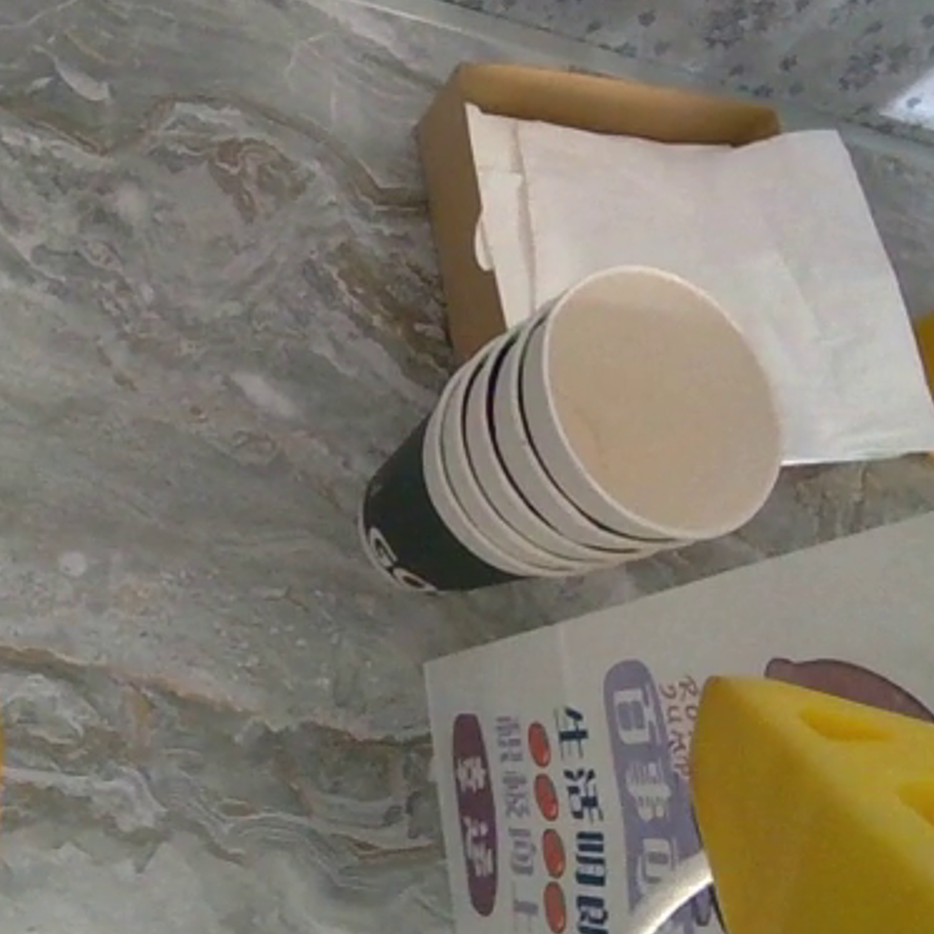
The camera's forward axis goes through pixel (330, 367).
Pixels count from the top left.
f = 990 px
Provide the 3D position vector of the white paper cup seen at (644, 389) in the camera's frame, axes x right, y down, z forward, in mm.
[109, 8, 341]

